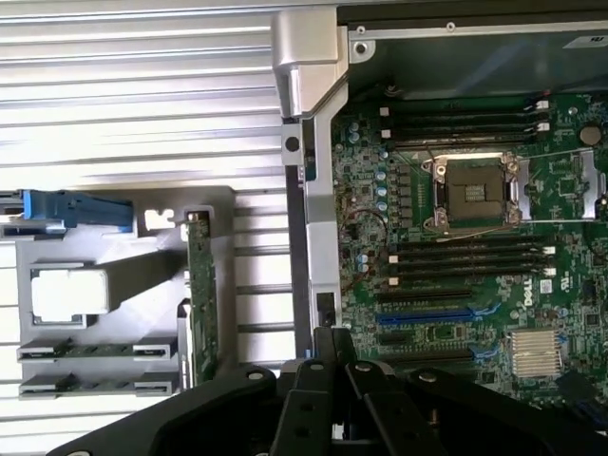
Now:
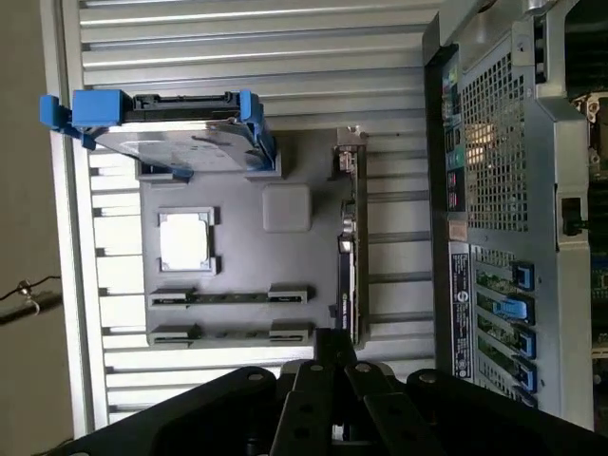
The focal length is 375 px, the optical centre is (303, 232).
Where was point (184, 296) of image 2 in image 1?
[53, 350]
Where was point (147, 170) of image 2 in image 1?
[12, 232]
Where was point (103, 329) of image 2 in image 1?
out of view
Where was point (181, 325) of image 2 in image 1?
[56, 375]
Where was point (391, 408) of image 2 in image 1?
on the gripper
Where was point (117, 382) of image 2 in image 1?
out of view
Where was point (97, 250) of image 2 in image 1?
out of view
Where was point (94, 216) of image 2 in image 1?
out of view
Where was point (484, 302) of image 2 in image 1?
hidden
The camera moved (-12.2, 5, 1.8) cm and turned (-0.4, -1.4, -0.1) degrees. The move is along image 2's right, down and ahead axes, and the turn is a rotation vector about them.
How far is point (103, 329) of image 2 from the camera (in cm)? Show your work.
Same point in image 1: out of view, so can't triangulate
Depth by eye ~ 37.4 cm
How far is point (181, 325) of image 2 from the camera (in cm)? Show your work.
Same point in image 1: (56, 375)
Lens distortion: small
Without the rotation = (56, 375) rotated by (0.4, 1.4, 0.1) degrees = (69, 369)
Disparity in x = 69 - 181 = -112 px
Pixels from centre = 69 - 303 = -234 px
Depth = (focal length * move right - pixels from centre * move ahead) / disparity = (375 * (-12.2) - (-234) * 1.8) / (-112) = (-4575 - (-421.2)) / (-112) = -4153.8 / (-112) = 37.1 cm
